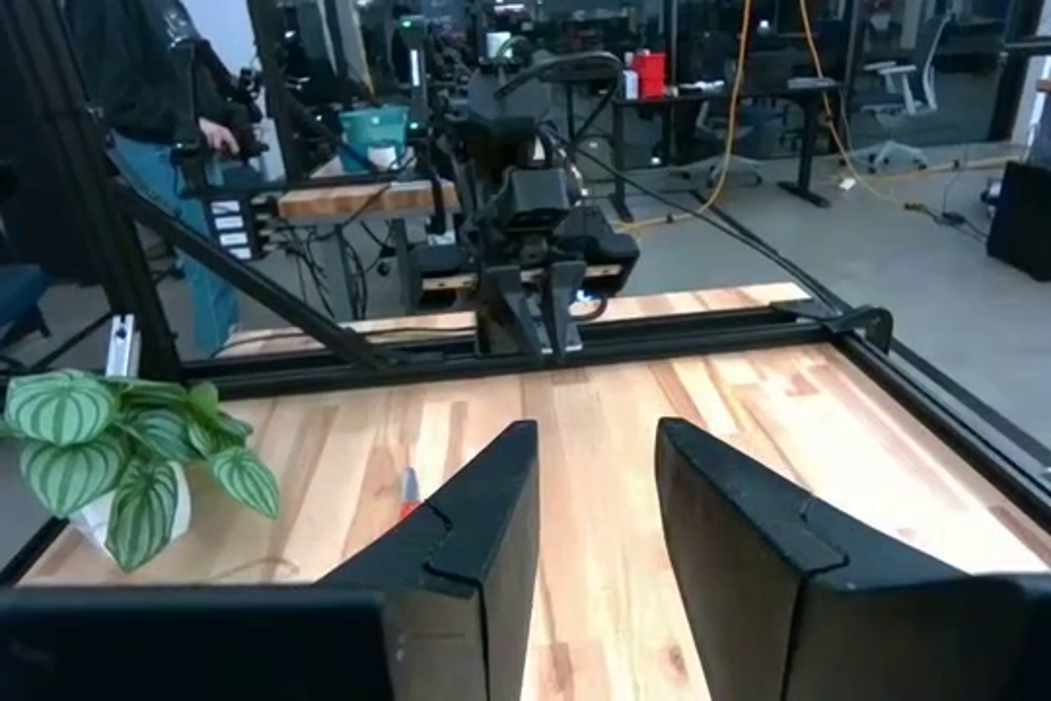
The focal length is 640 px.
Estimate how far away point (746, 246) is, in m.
3.71
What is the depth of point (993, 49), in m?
4.83
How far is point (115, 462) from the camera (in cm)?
40.7
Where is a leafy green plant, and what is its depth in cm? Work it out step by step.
Position in the image: (109, 429)
Endpoints: (103, 378), (164, 546)
Apparent size = √((164 − 103)² + (546 − 378)²) = 179 px
True size ≈ 12.0 cm
Distance from the camera = focal length × true size ÷ apparent size = 640 × 12.0 ÷ 179 = 42.9 cm
